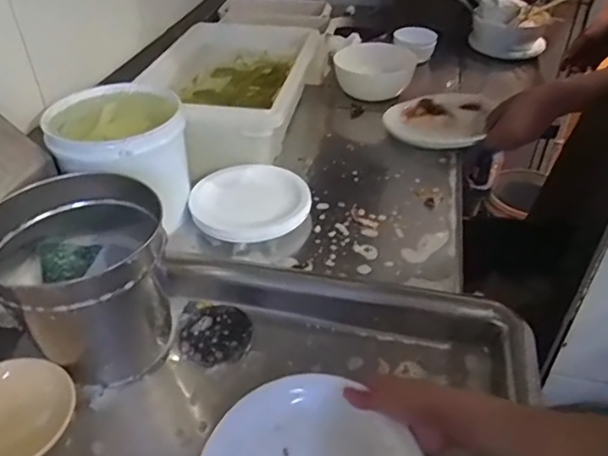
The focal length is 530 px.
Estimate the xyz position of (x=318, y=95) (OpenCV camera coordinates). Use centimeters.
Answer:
(3.3, -29.2, 116.9)

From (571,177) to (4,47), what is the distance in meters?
1.09

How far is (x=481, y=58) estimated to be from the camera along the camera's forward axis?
133.3 centimetres

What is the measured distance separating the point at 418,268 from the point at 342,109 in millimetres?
498

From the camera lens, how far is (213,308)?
0.75 m

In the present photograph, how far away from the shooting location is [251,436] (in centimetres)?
56.1

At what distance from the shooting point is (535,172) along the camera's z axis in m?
1.76

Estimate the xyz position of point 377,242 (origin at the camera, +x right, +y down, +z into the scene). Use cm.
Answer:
(11.1, 2.2, 80.2)

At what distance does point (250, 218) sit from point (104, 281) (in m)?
0.30

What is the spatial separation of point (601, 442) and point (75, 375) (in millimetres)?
557

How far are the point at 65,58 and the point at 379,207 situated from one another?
65.4 centimetres

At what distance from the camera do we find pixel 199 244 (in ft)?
2.67

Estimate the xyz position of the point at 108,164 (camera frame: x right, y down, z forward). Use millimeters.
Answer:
(-257, -84, 699)

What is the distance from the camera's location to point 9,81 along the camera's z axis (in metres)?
0.76

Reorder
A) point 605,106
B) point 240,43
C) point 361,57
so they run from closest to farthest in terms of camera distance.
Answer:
point 605,106 < point 240,43 < point 361,57

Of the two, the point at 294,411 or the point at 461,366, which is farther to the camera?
the point at 461,366

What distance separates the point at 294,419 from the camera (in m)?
0.57

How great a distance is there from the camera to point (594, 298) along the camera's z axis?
0.91 m

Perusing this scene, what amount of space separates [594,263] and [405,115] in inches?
16.52

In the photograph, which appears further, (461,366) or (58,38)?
(58,38)

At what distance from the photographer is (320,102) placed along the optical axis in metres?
1.16

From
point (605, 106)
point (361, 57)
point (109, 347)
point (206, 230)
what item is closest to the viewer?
point (109, 347)
